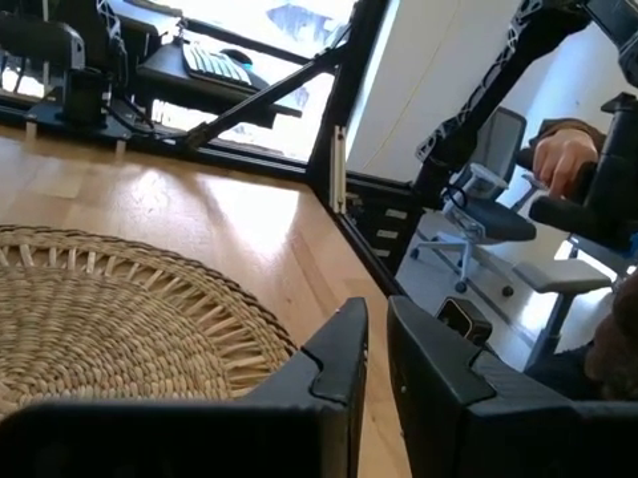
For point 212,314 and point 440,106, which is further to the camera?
point 440,106

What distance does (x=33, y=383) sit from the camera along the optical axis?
25.6 centimetres

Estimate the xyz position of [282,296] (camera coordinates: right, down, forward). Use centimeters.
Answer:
(-3.5, 5.6, 41.6)

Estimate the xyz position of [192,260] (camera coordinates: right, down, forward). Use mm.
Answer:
(-120, 21, 413)

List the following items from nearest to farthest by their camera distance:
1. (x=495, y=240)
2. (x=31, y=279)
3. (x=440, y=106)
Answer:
(x=31, y=279) < (x=495, y=240) < (x=440, y=106)

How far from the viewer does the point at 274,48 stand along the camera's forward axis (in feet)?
8.67

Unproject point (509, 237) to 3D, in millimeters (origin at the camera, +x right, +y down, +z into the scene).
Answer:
(1017, -10, 2245)

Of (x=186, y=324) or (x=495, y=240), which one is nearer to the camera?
(x=186, y=324)

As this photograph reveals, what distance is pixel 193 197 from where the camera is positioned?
558 millimetres

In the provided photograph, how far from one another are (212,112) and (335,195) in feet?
1.19

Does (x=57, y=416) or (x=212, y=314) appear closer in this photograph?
(x=57, y=416)

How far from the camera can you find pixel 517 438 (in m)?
0.05

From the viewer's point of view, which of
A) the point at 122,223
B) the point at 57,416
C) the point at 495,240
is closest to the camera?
the point at 57,416

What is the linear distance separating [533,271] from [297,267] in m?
0.58

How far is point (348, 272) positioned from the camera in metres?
0.51

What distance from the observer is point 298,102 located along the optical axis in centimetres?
75.2

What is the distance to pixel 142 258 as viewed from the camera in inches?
15.62

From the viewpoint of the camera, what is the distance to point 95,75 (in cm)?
57.4

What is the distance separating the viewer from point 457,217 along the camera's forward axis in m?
2.36

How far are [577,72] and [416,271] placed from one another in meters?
1.48

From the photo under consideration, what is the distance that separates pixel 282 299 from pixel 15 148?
1.259 feet

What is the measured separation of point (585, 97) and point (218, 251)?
2.70 meters

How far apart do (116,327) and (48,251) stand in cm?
11.0
